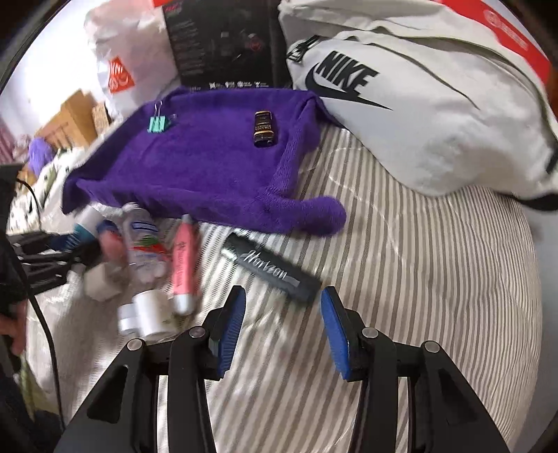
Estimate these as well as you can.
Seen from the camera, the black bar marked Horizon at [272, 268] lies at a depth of 5.9 inches.
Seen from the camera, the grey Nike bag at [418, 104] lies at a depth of 5.0 inches.
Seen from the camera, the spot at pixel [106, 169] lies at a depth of 9.6 inches.
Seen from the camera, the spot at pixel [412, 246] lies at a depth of 6.4 inches.
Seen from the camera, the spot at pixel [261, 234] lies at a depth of 6.9 inches.
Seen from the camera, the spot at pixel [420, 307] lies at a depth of 5.4 inches.
